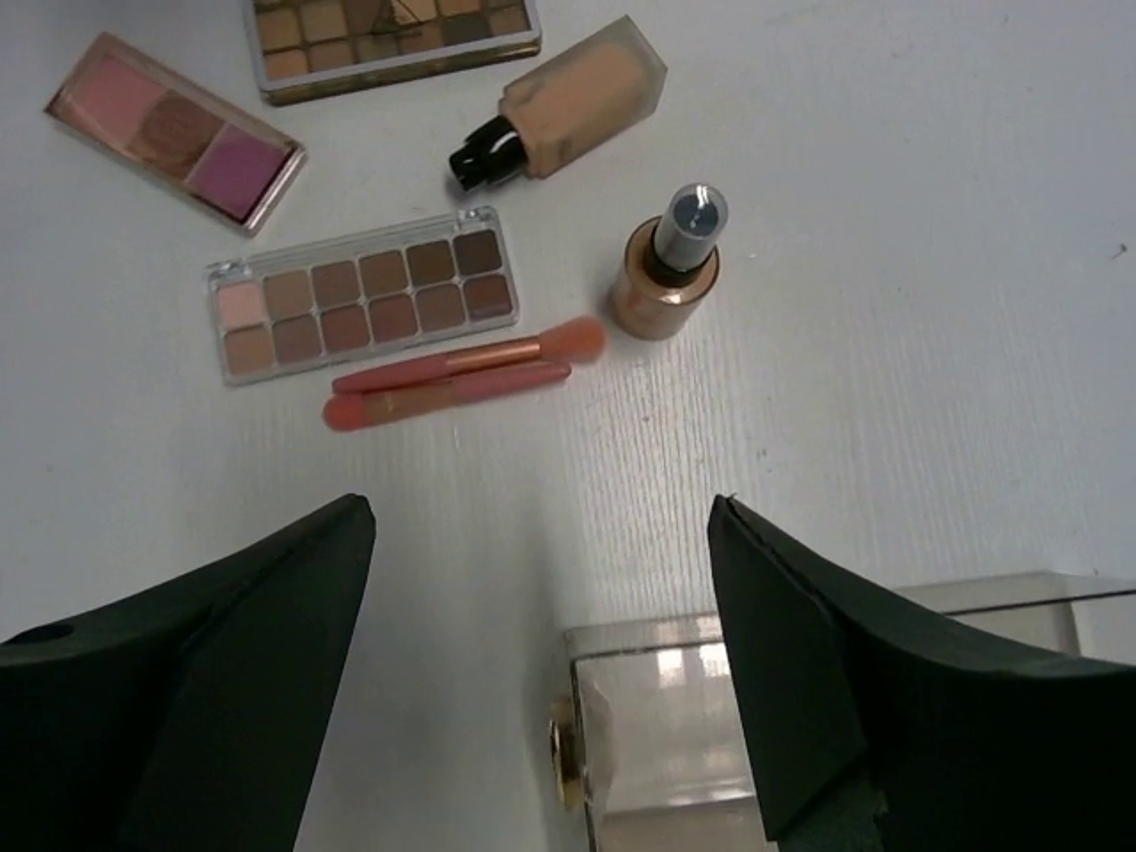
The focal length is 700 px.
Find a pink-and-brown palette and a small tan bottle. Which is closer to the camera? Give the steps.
Pink-and-brown palette: pixel (125, 102), depth: about 30.4 cm
Small tan bottle: pixel (671, 265), depth: about 24.1 cm
Depths: 24.1 < 30.4
Closer: small tan bottle
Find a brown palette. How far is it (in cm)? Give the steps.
Location: (373, 293)
Edges: (217, 327), (509, 264)
Span in the image = sqrt((509 - 217)^2 + (327 - 264)^2) = 299 px
Physical span: about 12.8 cm
Depth = focal length * physical span / span in the image = 700 * 12.8 / 299 = 30.0 cm
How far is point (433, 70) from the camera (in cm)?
31.7
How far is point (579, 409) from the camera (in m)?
0.303
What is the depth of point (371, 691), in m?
0.286
